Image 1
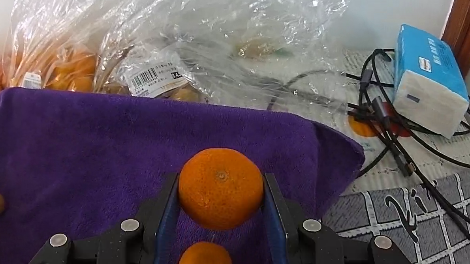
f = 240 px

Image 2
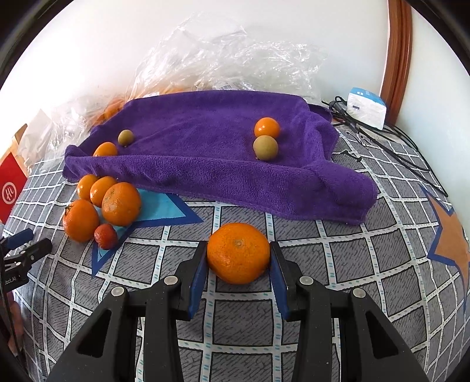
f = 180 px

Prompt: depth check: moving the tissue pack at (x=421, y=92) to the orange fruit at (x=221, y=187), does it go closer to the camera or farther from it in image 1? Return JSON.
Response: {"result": "closer"}

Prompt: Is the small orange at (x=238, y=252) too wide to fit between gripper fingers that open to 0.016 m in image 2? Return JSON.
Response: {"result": true}

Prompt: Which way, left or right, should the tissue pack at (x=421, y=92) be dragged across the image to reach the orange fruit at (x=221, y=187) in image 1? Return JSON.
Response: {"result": "left"}

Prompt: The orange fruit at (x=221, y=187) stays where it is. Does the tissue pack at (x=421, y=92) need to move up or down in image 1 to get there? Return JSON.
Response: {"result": "down"}

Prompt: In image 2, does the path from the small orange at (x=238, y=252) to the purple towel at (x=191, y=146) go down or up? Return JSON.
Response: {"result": "up"}

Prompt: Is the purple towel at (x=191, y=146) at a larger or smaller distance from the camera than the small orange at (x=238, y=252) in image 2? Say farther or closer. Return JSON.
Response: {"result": "farther"}

